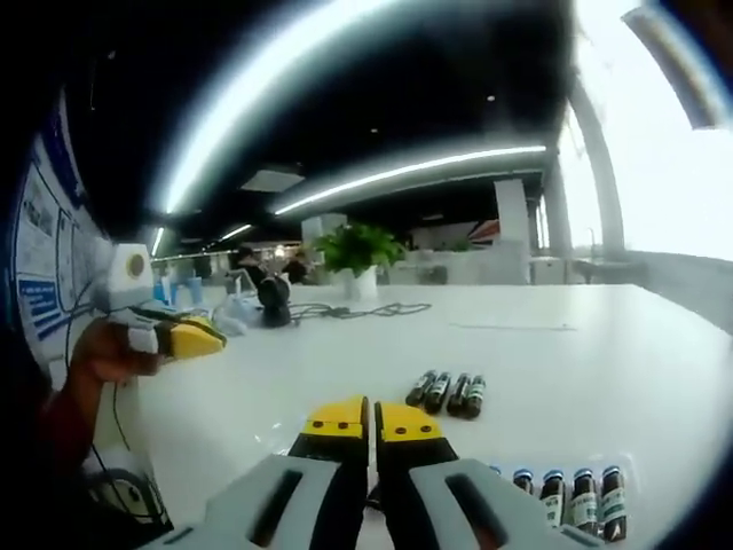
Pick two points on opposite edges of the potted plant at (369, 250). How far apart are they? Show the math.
Physical size ~ 26.4 cm
Edge pixels: (338, 273), (391, 235)
Apparent size = sqrt((391 - 338)**2 + (273 - 235)**2) = 65 px
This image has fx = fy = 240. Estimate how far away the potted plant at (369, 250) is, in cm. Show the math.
Distance = focal length * physical size / apparent size = 240 * 26.4 / 65 = 97.5 cm
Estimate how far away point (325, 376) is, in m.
0.34
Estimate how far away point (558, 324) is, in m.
0.42
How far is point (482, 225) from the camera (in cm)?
502.7
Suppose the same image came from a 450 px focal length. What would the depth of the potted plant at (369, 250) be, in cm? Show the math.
Distance = focal length * physical size / apparent size = 450 * 26.4 / 65 = 182.8 cm
